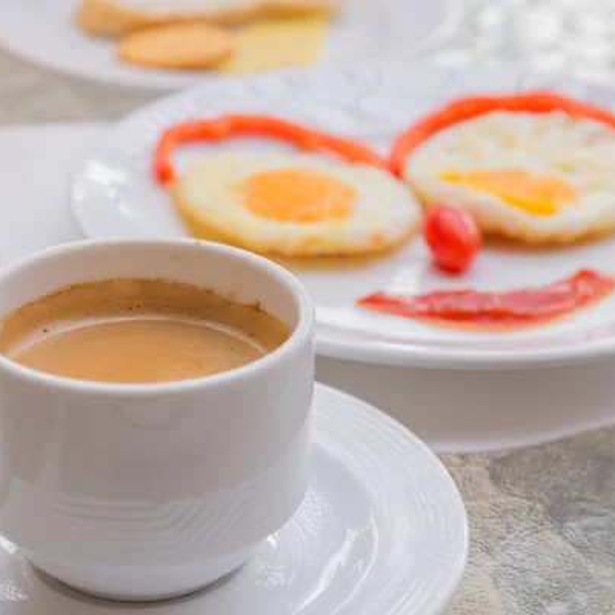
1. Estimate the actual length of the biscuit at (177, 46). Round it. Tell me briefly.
Around 5 centimetres, longest side.
